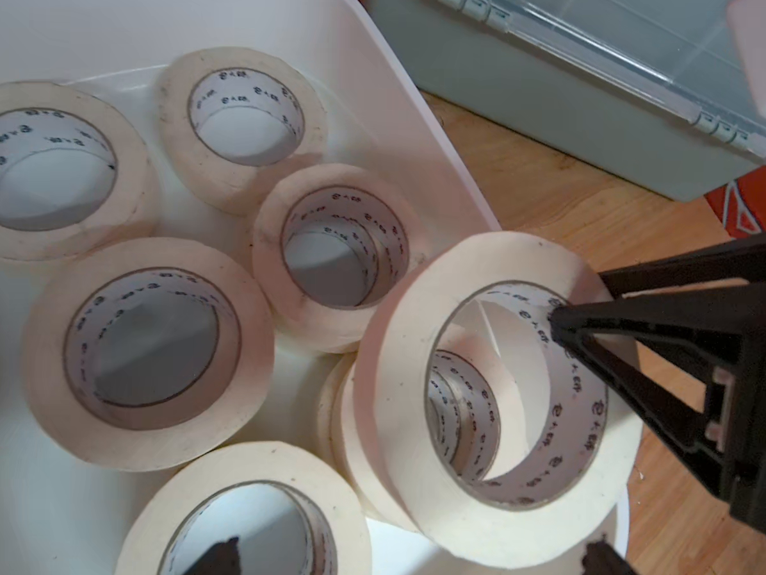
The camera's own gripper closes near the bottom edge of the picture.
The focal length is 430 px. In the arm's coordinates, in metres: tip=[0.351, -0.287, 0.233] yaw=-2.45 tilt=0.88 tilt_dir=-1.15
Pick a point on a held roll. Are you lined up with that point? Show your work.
Held roll: pixel (496, 532)
Where the gripper would land if lowered straight down: (315, 524)
Error right in the picture ≈ 0.053 m
Error up in the picture ≈ 0.001 m
Picture right, in the arm's axes = (cos(yaw), sin(yaw)) = (cos(-2.45), sin(-2.45)) = (-0.770, -0.638)
Picture up, in the arm's axes = (-sin(yaw), cos(yaw)) = (0.638, -0.770)
Move = error right · picture right + error up · picture up = 0.053 · (-0.770, -0.638) + 0.001 · (0.638, -0.770) = (-0.040, -0.035) m
New position = tip + move = (0.351, -0.287) + (-0.040, -0.035) = (0.311, -0.322) m
Length of the move = √((-0.040)² + (-0.035)²) = 0.053 m
Lined up (within 0.02 m)? 0.053 ≥ 0.02, so no
